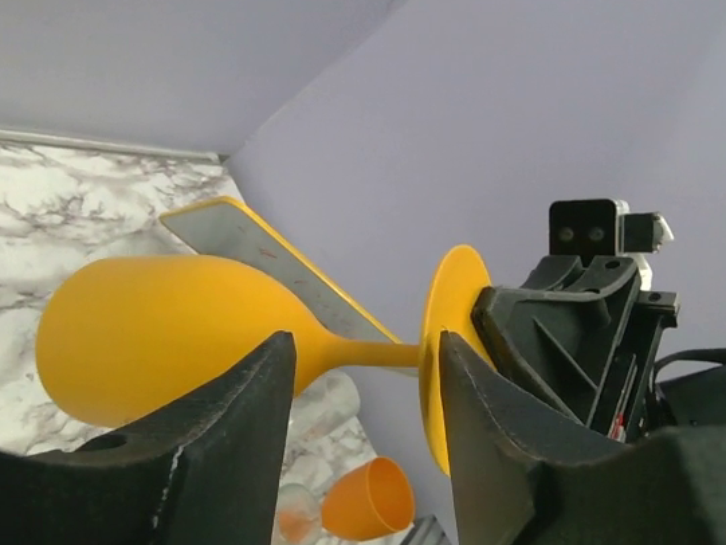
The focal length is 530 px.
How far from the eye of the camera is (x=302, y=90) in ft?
3.009

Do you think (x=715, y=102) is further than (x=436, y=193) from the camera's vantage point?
No

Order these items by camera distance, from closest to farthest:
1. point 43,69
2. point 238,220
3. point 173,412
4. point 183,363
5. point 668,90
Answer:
point 173,412 < point 183,363 < point 238,220 < point 43,69 < point 668,90

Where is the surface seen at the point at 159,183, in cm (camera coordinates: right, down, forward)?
(-30.8, -13.5, 81.1)

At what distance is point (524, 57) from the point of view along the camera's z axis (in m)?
0.733

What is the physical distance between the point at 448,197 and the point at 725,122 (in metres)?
0.377

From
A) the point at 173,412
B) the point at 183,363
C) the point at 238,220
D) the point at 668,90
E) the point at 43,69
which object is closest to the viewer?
the point at 173,412

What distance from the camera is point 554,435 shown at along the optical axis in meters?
0.075

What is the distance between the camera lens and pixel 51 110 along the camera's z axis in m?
0.667

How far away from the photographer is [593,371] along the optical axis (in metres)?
0.227

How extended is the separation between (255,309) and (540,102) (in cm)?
66.6

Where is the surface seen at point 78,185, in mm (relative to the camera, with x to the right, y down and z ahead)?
(-364, -111, 690)

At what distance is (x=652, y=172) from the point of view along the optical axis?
67.0cm

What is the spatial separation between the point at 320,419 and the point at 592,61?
582 millimetres

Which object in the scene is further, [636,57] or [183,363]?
[636,57]

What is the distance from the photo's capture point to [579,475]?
4.2cm

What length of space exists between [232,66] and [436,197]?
0.358 m

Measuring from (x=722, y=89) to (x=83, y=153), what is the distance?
827 mm

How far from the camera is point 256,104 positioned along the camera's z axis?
0.890 m

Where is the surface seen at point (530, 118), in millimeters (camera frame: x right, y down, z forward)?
(240, -220, 741)

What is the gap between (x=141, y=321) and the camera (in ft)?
0.602

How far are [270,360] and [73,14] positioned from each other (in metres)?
0.584

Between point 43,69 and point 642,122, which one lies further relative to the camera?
point 642,122
